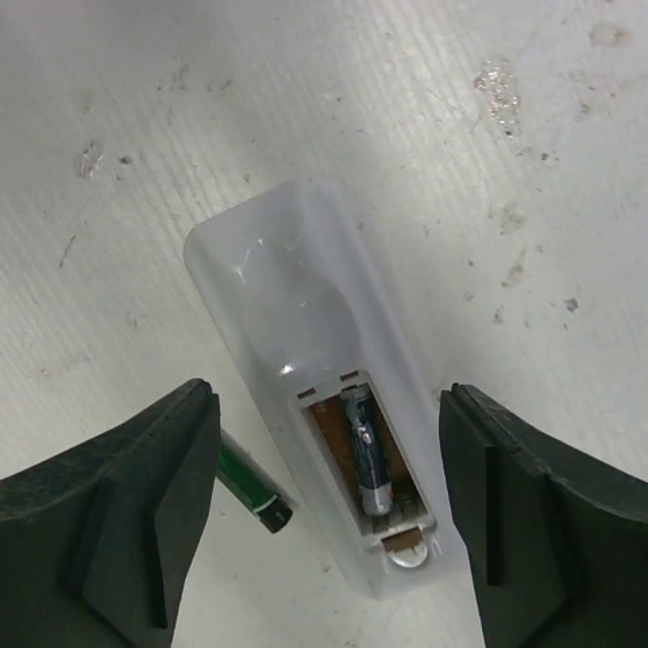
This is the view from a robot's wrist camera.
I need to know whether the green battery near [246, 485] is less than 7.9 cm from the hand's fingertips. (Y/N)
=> Y
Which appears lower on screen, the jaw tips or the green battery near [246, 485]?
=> the green battery near [246, 485]
